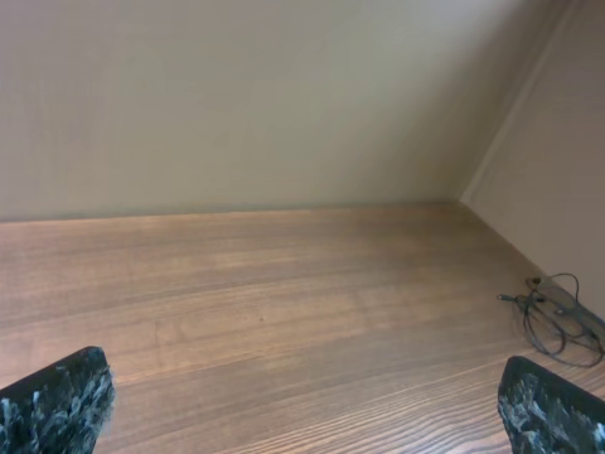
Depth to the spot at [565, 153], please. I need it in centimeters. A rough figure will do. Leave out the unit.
100
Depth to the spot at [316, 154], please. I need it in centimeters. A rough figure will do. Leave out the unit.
95
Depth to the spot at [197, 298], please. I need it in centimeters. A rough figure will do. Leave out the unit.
71
